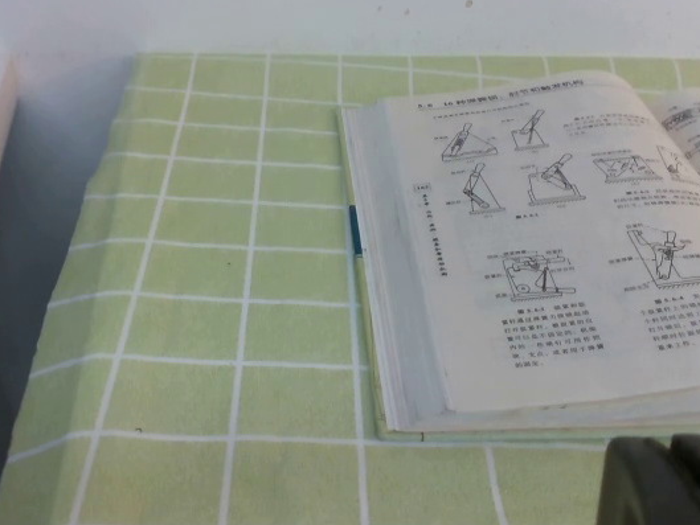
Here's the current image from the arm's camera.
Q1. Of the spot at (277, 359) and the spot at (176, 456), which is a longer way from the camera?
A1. spot at (277, 359)

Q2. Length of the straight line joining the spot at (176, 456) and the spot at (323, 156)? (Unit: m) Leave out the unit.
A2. 0.225

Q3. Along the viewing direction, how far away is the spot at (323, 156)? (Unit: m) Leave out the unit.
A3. 0.466

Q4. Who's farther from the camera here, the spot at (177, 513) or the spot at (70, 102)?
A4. spot at (70, 102)

